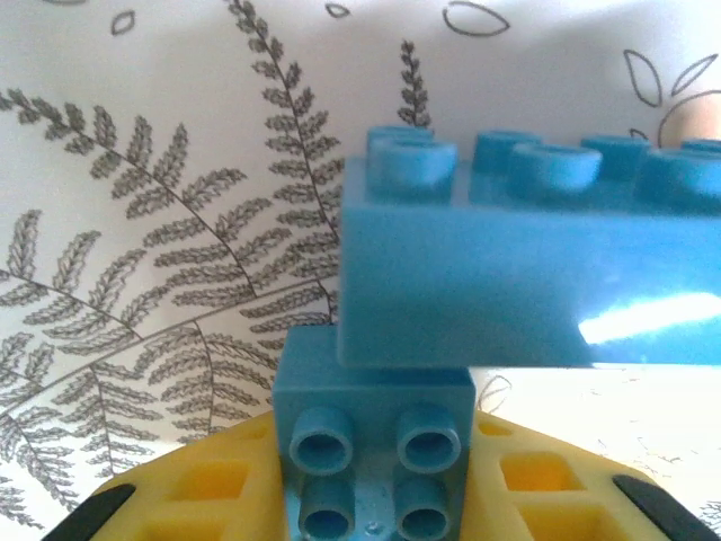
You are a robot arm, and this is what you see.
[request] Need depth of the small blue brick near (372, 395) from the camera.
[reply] Approx. 66 millimetres
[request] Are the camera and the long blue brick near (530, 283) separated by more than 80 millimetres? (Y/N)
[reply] N
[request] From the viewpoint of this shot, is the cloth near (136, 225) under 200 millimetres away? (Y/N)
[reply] Y
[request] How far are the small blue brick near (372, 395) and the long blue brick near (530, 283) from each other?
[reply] Approx. 31 millimetres
